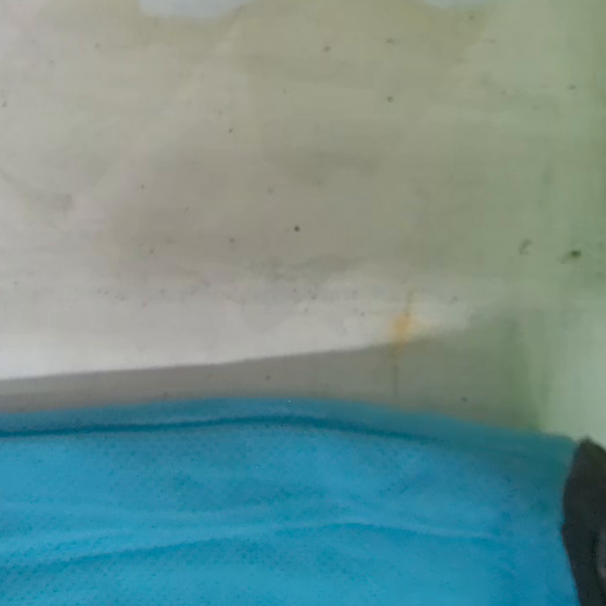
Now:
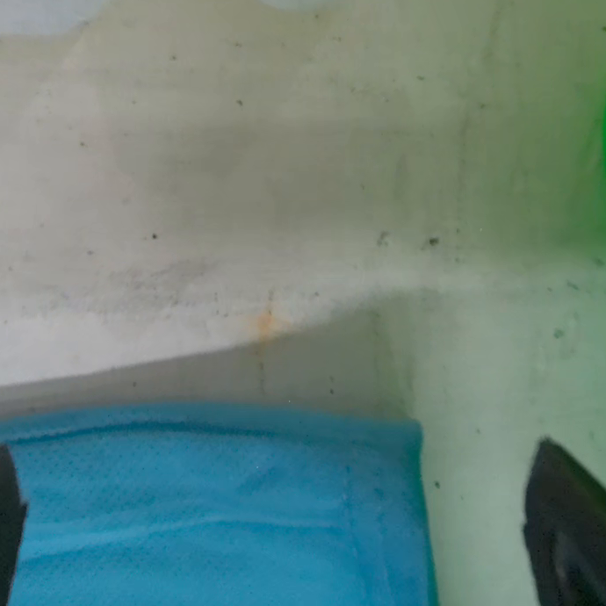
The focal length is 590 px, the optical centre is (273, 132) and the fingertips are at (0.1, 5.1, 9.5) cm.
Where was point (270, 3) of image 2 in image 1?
[426, 1]
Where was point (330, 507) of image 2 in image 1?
[485, 517]
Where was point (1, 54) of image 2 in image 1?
[156, 34]
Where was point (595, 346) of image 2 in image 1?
out of view
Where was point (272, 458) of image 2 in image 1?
[423, 462]
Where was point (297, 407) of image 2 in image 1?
[438, 413]
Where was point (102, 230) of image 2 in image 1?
[245, 219]
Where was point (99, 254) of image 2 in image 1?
[241, 242]
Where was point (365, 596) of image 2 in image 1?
out of view
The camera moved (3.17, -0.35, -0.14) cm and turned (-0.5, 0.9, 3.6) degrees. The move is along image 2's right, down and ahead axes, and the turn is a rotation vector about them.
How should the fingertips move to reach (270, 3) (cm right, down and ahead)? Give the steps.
Same point in image 1: (426, 1)
Lens distortion: small
Corrected for the turn = (426, 1) rotated by (0.5, -0.9, -3.6) degrees = (408, -13)
Parallax in x = 408 - 270 = 138 px
Pixels from centre = 408 - 273 = 135 px
Depth = (focal length × move right - pixels from centre × move ahead) / parallax = (590 × 3.17 - 135 × (-0.14)) / 138 = (1870.3 - (-18.9)) / 138 = 1889.2 / 138 = 13.7 cm
Right of the camera ≈ -0.1 cm
Down from the camera ≈ -2.8 cm
Offset = (right, down, depth) - fingertips = (-0.1, -2.8, 13.7) - (0.1, 5.1, 9.5) = (-0.2, -7.9, 4.2) cm
Between the fingers? no
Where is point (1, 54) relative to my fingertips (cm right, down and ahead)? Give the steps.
Same point in image 1: (156, 34)
Lens distortion: small
Corrected for the turn = (156, 34) rotated by (0.5, -0.9, -3.6) degrees = (140, 36)
Parallax in x = 140 - 1 = 139 px
Pixels from centre = 140 - 273 = -133 px
Depth = (focal length × move right - pixels from centre × move ahead) / parallax = (590 × 3.17 - (-133) × (-0.14)) / 139 = (1870.3 - 18.62) / 139 = 1851.68 / 139 = 13.3 cm
Right of the camera ≈ -6.1 cm
Down from the camera ≈ -1.6 cm
Offset = (right, down, depth) - fingertips = (-6.1, -1.6, 13.3) - (0.1, 5.1, 9.5) = (-6.2, -6.7, 3.8) cm
Between the fingers? no
